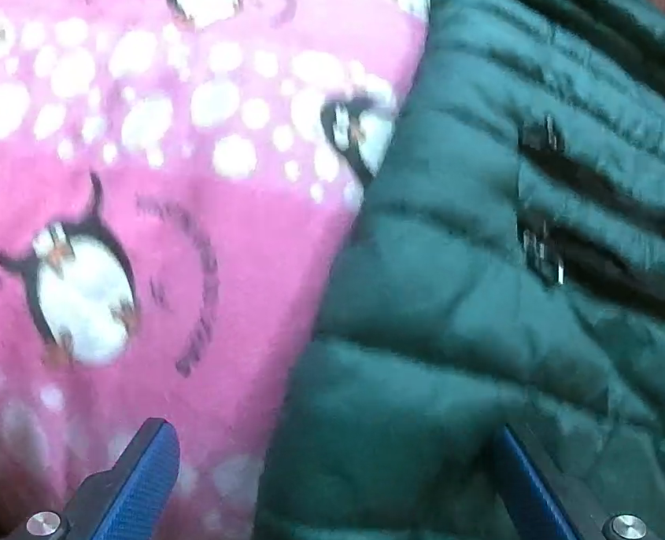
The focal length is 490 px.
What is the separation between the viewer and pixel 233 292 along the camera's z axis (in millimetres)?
132

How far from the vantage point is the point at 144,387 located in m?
0.122

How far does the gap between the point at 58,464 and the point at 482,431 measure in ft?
0.387

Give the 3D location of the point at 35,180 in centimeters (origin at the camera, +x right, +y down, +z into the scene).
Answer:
(-9.6, -3.1, 13.5)

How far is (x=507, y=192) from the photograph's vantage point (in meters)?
0.153

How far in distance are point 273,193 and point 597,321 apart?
4.33 inches

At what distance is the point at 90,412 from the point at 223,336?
44 mm

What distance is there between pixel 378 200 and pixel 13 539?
123mm

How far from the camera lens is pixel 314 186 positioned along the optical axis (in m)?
0.150

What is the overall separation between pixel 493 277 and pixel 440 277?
0.063 feet

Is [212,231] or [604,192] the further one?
[604,192]

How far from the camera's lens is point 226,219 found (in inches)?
5.49

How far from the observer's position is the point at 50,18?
164mm

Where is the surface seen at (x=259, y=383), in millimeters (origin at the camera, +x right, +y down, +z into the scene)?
(-19, 30, 125)

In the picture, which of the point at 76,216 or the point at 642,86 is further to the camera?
the point at 642,86

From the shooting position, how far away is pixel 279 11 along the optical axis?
192mm

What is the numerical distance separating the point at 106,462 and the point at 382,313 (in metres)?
0.086

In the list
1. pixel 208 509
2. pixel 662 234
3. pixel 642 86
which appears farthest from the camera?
pixel 642 86

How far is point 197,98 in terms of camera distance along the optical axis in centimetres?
15.7

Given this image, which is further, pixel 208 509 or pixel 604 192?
pixel 604 192

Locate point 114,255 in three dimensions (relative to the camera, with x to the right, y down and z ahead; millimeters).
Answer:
(-63, -5, 132)

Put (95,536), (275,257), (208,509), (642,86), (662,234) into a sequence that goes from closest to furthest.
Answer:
(95,536)
(208,509)
(275,257)
(662,234)
(642,86)

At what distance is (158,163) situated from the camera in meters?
0.145
